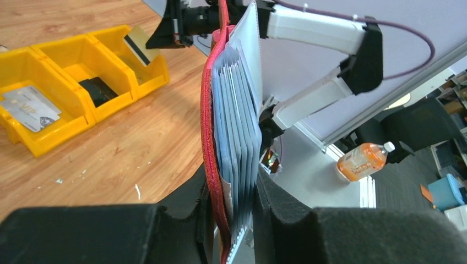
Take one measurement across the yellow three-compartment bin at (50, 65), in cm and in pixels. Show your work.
Physical size ≈ 18.8 cm
Edge pixels: (53, 41), (99, 121)
Size in the image = sqrt((99 - 53)^2 + (121 - 41)^2) = 92 px
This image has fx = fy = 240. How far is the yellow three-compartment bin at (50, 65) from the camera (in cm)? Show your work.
Distance = focal length * physical size / size in the image = 240 * 18.8 / 92 = 49.0 cm
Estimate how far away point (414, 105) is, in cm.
236.5
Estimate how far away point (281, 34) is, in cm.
47.1
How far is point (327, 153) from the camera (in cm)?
94.9
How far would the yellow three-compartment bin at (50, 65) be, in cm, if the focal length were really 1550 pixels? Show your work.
Distance = focal length * physical size / size in the image = 1550 * 18.8 / 92 = 316.7 cm
